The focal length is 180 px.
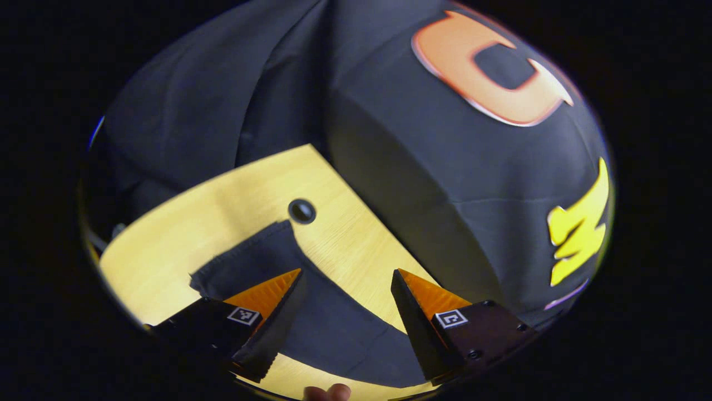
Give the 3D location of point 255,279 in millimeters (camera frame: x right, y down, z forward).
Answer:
(-142, 122, 203)

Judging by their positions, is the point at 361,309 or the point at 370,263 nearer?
the point at 361,309

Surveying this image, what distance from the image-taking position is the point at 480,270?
0.34 meters

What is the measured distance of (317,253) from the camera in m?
0.29

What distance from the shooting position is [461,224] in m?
0.31

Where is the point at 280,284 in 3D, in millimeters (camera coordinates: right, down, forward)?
(-56, 68, 112)

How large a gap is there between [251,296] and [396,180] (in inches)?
12.67

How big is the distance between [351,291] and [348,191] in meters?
0.26

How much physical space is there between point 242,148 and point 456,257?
2.471 feet

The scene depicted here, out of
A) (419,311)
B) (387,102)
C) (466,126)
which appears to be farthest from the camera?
(387,102)

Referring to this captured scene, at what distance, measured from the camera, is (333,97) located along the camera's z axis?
30.7 centimetres

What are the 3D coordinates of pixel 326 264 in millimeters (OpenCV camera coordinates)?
(-51, 120, 291)

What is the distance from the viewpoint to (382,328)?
0.26 metres

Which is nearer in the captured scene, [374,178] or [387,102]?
[387,102]

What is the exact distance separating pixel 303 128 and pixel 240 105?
22.2 centimetres

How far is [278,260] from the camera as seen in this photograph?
9.47 inches

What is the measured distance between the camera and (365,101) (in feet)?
0.92

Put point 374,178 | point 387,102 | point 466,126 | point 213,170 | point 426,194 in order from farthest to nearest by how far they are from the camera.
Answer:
point 213,170
point 374,178
point 426,194
point 387,102
point 466,126

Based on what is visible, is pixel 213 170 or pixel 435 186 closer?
pixel 435 186

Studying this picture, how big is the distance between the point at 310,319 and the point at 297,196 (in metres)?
0.25

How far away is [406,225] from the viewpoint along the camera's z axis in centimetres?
40.0

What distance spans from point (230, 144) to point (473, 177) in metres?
0.68

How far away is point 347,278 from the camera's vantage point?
299 millimetres
